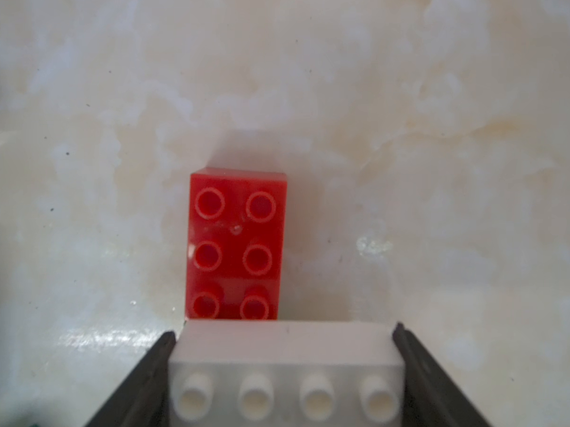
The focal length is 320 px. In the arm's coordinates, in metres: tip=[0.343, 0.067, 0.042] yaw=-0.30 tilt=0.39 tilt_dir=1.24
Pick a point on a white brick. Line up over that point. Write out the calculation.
White brick: pixel (285, 373)
Spot straight below the gripper: (287, 357)
Error right in the image ≈ -0.001 m
Error up in the image ≈ 0.009 m, after correcting for the viewing angle (in raw pixels, the point is below the landing spot)
Image right, in the arm's axes = (cos(yaw), sin(yaw)) = (cos(-0.30), sin(-0.30)) = (0.955, -0.296)
Image up, in the arm's axes = (-sin(yaw), cos(yaw)) = (0.296, 0.955)
Move = error right · image right + error up · image up = -0.001 · (0.955, -0.296) + 0.009 · (0.296, 0.955) = (0.002, 0.009) m
Target = tip + move = (0.343, 0.067) + (0.002, 0.009) = (0.345, 0.076) m
Length of the move = √(0.002² + 0.009²) = 0.009 m
Lined up before the move (within 0.02 m)? 0.009 < 0.02, so yes
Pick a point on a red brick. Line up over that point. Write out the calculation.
Red brick: pixel (236, 244)
Spot straight below the gripper: (287, 357)
Error right in the image ≈ -0.016 m
Error up in the image ≈ 0.029 m
Image right, in the arm's axes = (cos(yaw), sin(yaw)) = (cos(-0.30), sin(-0.30)) = (0.955, -0.296)
Image up, in the arm's axes = (-sin(yaw), cos(yaw)) = (0.296, 0.955)
Move = error right · image right + error up · image up = -0.016 · (0.955, -0.296) + 0.029 · (0.296, 0.955) = (-0.007, 0.032) m
Target = tip + move = (0.343, 0.067) + (-0.007, 0.032) = (0.336, 0.099) m
Length of the move = √((-0.007)² + 0.032²) = 0.033 m
Lined up before the move (within 0.02 m)? 0.033 ≥ 0.02, so no
